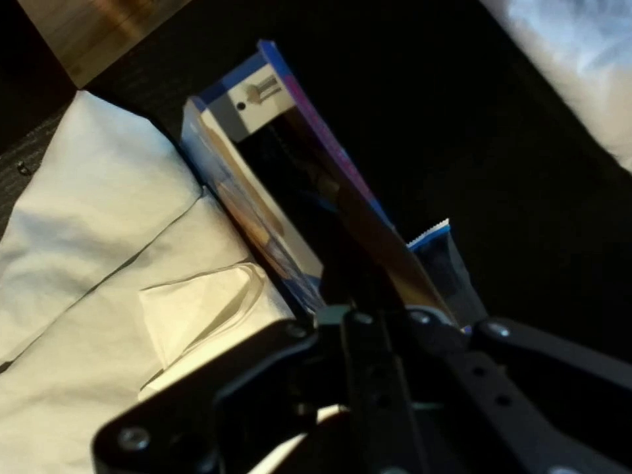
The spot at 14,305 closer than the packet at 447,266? Yes
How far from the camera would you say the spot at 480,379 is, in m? Around 0.097 m
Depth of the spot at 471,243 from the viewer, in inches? Around 14.2 in
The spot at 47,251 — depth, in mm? Around 279 mm
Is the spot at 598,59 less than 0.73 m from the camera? Yes
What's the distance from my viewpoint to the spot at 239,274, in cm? Around 30.4 cm
